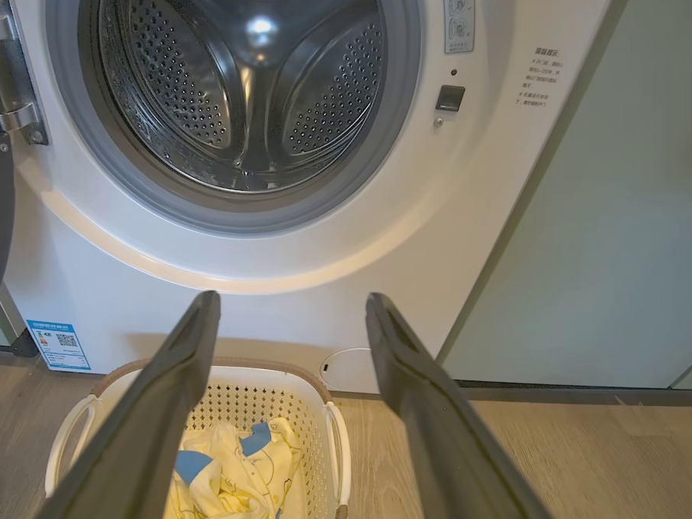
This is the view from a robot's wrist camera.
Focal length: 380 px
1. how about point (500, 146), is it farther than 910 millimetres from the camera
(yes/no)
No.
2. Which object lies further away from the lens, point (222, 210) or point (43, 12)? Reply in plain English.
Point (222, 210) is more distant.
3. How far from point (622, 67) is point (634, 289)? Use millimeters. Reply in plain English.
My estimate is 301 millimetres.
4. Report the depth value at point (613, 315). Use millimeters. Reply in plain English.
556 millimetres from the camera.
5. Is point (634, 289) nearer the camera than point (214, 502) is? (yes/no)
No.
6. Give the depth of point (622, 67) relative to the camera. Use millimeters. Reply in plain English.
348 millimetres, roughly.
